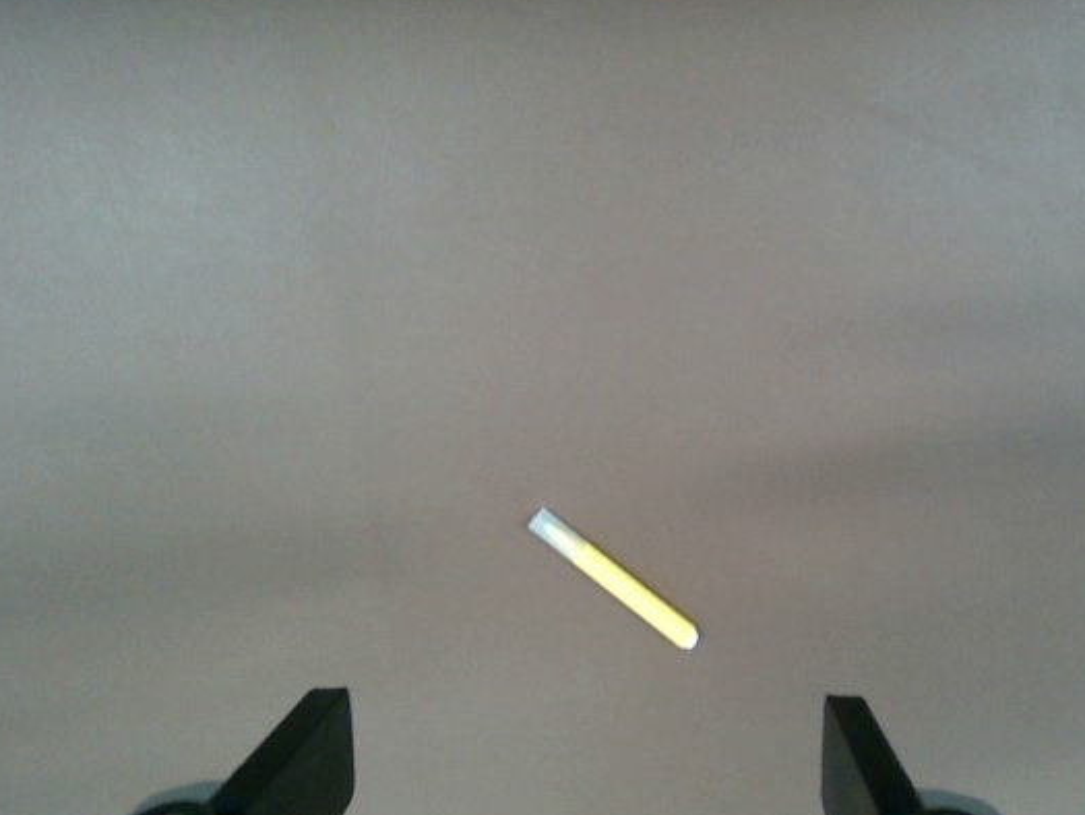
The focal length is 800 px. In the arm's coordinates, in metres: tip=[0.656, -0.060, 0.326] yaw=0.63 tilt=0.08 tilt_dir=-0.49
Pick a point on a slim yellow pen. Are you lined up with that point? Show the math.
Slim yellow pen: at (612, 580)
Going straight down, the gripper lands at: (605, 416)
Offset right in the picture ≈ 0.002 m
Offset up in the picture ≈ -0.104 m
Picture right, in the arm's axes = (cos(yaw), sin(yaw)) = (cos(0.63), sin(0.63)) = (0.808, 0.589)
Picture up, in the arm's axes = (-sin(yaw), cos(yaw)) = (-0.589, 0.808)
Move = offset right × picture right + offset up × picture up = 0.002 × (0.808, 0.589) + (-0.104) × (-0.589, 0.808) = (0.063, -0.083) m
New position = tip + move = (0.656, -0.060) + (0.063, -0.083) = (0.719, -0.143) m
Distance to move = √(0.063² + (-0.083)²) = 0.104 m
Lined up (within 0.02 m)? 0.104 ≥ 0.02, so no
